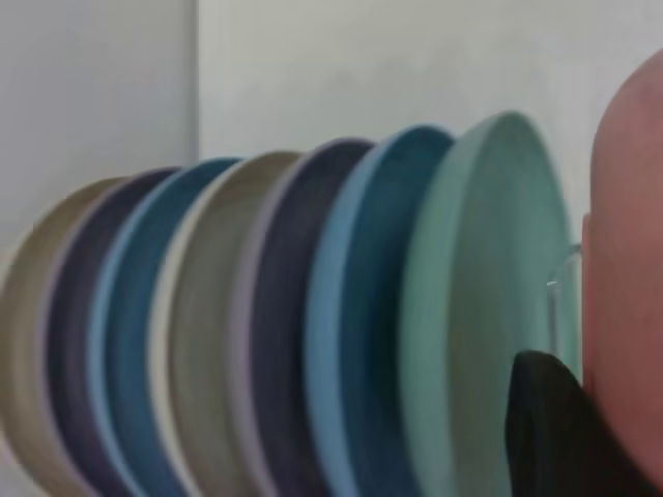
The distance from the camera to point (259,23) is 51.3 centimeters.
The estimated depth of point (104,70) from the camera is 53.0 centimeters.
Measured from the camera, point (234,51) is 53.4 centimeters away.
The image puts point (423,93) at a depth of 43.4 centimeters.
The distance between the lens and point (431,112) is 43.2 centimeters.
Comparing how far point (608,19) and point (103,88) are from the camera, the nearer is point (608,19).
